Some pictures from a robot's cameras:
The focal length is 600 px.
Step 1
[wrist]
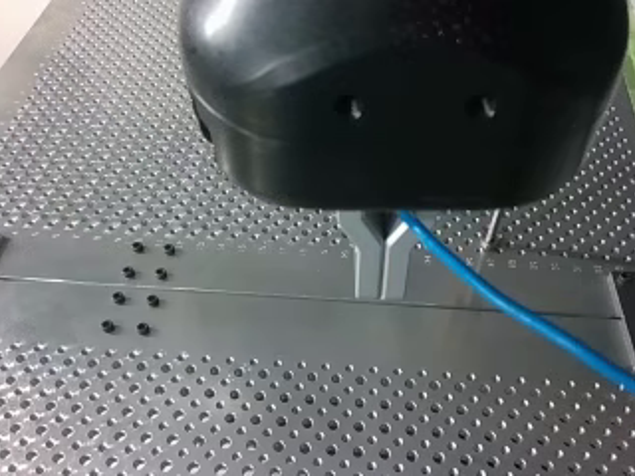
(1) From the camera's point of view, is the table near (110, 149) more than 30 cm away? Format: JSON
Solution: {"answer": true}
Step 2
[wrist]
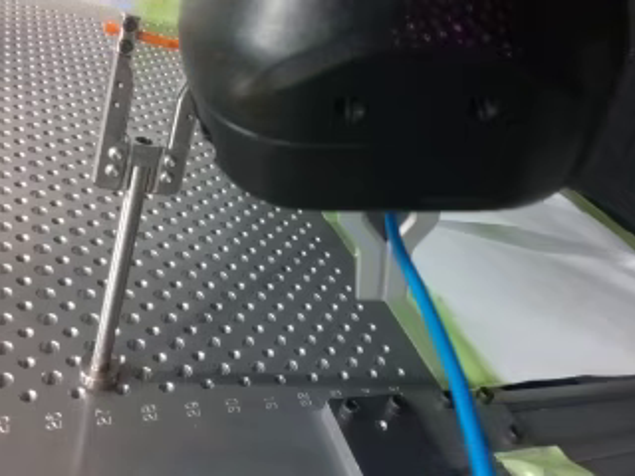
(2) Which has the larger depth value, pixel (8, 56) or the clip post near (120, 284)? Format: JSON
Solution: {"answer": "pixel (8, 56)"}
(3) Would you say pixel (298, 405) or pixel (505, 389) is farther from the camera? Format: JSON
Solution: {"answer": "pixel (505, 389)"}
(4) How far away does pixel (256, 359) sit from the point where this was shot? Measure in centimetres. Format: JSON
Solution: {"answer_cm": 32.9}
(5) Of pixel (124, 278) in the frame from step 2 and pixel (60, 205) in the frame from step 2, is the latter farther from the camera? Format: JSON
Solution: {"answer": true}
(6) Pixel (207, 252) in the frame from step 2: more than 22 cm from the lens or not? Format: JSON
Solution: {"answer": true}
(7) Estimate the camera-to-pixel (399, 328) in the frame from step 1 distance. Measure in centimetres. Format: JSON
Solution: {"answer_cm": 51.9}
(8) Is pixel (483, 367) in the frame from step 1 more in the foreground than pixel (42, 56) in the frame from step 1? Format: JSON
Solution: {"answer": true}
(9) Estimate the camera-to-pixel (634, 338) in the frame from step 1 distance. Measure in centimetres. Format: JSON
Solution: {"answer_cm": 50.6}
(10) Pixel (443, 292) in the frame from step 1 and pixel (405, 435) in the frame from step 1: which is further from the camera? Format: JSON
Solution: {"answer": "pixel (443, 292) in the frame from step 1"}
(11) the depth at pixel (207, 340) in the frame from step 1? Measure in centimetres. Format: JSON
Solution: {"answer_cm": 51.3}
